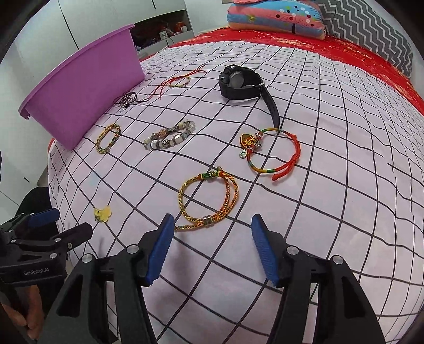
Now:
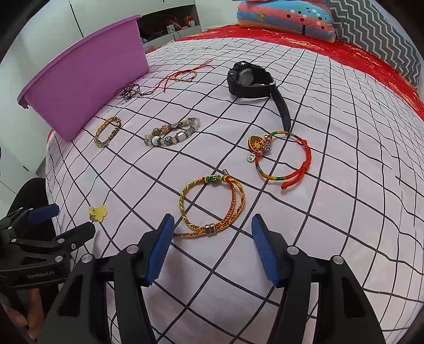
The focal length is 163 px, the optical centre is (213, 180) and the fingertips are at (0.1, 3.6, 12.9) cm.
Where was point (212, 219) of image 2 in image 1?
[209, 212]
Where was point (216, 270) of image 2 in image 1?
[215, 259]
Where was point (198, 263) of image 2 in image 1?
[197, 253]
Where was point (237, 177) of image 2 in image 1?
[230, 172]
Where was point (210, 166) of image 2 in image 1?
[205, 164]
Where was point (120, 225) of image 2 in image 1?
[125, 223]
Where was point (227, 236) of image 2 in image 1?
[223, 226]
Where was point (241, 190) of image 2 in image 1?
[234, 183]
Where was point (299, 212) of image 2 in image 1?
[291, 201]
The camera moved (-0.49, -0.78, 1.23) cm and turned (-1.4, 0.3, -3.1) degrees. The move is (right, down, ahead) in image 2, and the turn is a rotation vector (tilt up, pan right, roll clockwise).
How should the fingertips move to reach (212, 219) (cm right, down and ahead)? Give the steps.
Match in image 1: (209, 212)
Lens distortion: too large to triangulate
Depth by eye ≈ 13.2 cm
Right of the camera = (x − centre x) × depth ÷ focal length = (212 − 213) × 13.2 ÷ 163 = -0.1 cm
Down from the camera = (y − centre y) × depth ÷ focal length = (219 − 180) × 13.2 ÷ 163 = 3.2 cm
Offset = (right, down, depth) − fingertips = (-0.1, 3.2, 13.2) − (0.1, 3.6, 12.9) = (-0.2, -0.4, 0.3) cm
Between the fingers? yes
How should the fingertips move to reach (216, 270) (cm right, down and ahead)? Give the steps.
Match in image 1: (215, 259)
Lens distortion: too large to triangulate
Depth by eye ≈ 11.1 cm
Right of the camera ≈ 0.2 cm
Down from the camera ≈ 6.9 cm
Offset = (right, down, depth) − fingertips = (0.2, 6.9, 11.1) − (0.1, 3.6, 12.9) = (0.1, 3.3, -1.8) cm
Between the fingers? no
